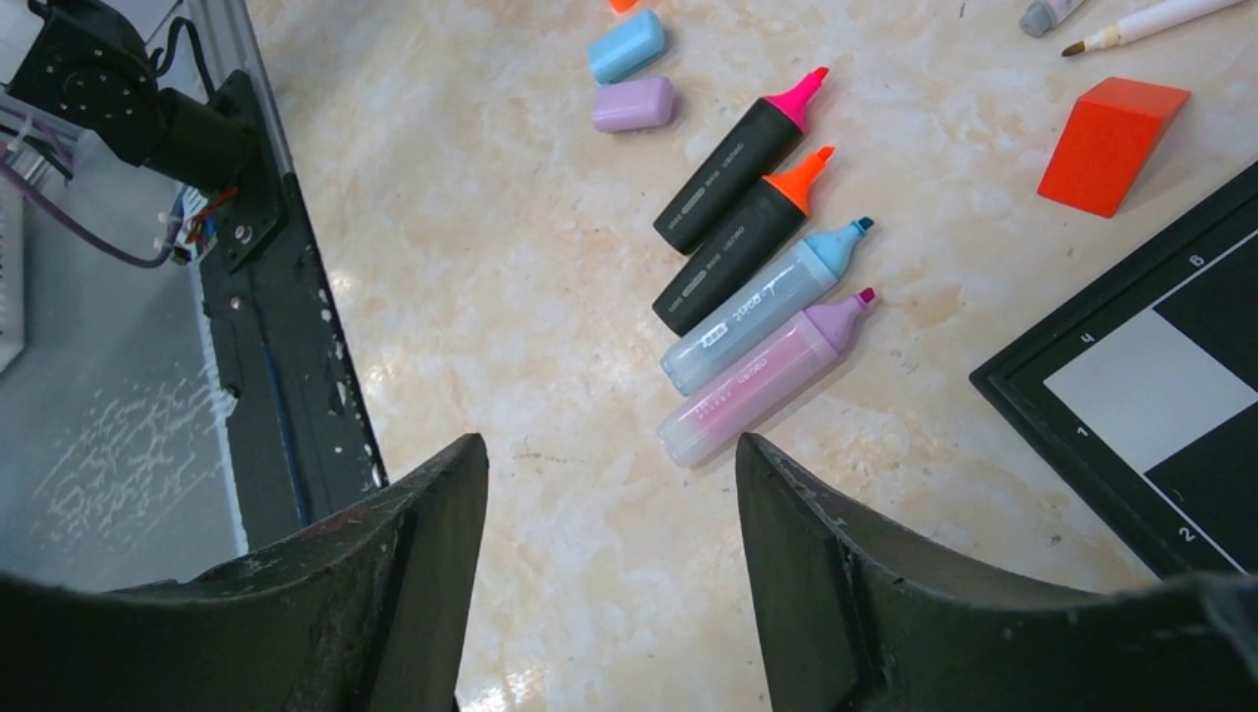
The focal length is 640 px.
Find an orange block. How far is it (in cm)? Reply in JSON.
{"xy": [1110, 144], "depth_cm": 20.7}
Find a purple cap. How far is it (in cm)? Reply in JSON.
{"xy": [634, 106], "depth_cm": 31.1}
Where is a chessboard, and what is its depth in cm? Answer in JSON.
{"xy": [1148, 390], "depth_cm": 18.6}
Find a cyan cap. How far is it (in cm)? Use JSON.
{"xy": [623, 45], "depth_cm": 32.3}
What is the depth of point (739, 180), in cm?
27.9
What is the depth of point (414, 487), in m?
0.11
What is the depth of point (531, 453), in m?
0.32
